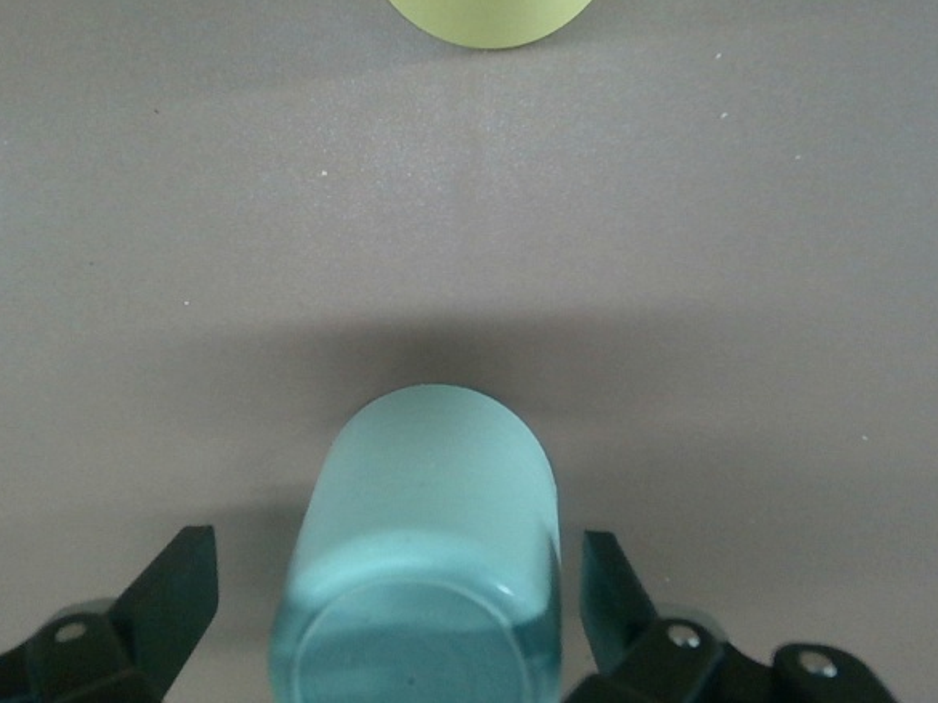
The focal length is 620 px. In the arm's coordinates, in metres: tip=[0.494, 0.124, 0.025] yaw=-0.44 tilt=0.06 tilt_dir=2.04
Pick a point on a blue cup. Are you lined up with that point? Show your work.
Blue cup: pixel (422, 594)
Spot straight below the gripper: (405, 546)
Gap right in the image ≈ 0.009 m
Gap up in the image ≈ 0.014 m (measured in the arm's xy plane; from this camera angle, the point appears below the landing spot)
Image right, in the arm's axes = (cos(yaw), sin(yaw)) = (cos(-0.44), sin(-0.44)) = (0.905, -0.426)
Image up, in the arm's axes = (-sin(yaw), cos(yaw)) = (0.426, 0.905)
Move = gap right × image right + gap up × image up = 0.009 × (0.905, -0.426) + 0.014 × (0.426, 0.905) = (0.014, 0.009) m
Target = tip + move = (0.494, 0.124) + (0.014, 0.009) = (0.508, 0.133) m
Length of the move = √(0.014² + 0.009²) = 0.017 m
Lined up (within 0.02 m)? 0.017 < 0.02, so yes
